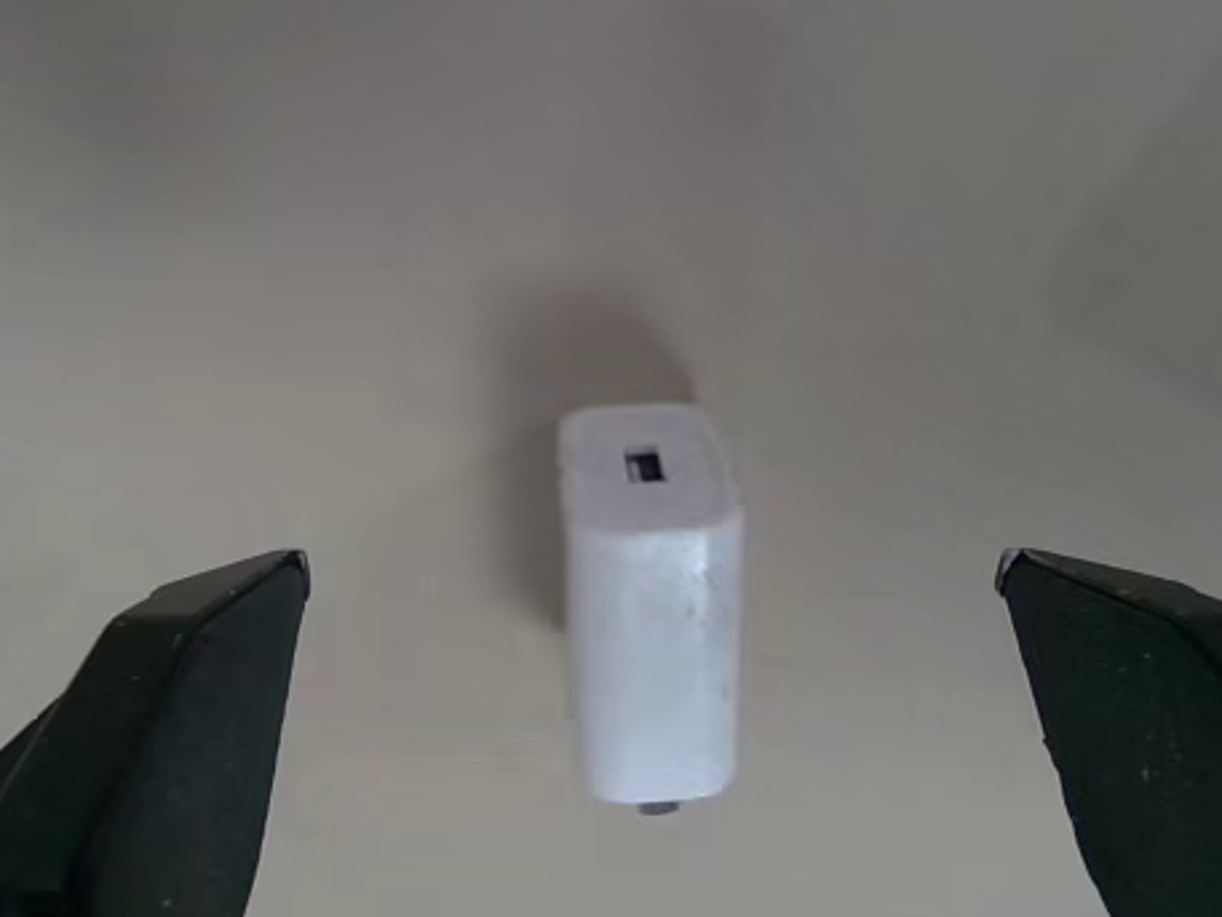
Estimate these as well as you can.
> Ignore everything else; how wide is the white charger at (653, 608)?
2.2 cm
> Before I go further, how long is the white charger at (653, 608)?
5.5 cm
